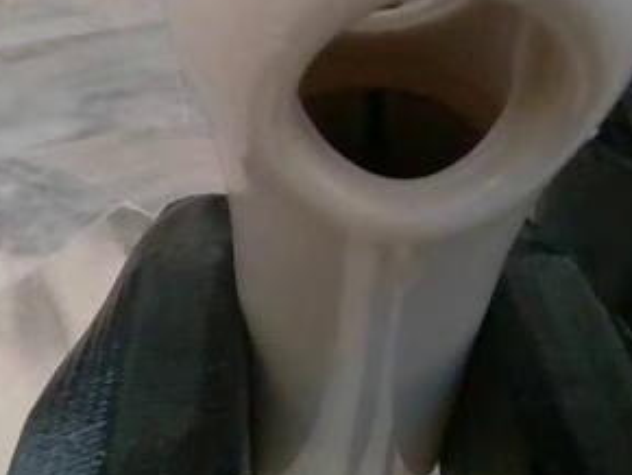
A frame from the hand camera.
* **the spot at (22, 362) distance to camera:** 101 cm.
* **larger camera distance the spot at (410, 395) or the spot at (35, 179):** The spot at (35, 179).
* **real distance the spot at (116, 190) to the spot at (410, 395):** 119 cm.
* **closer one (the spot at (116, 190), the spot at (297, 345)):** The spot at (297, 345).
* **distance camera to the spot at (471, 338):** 8 cm.
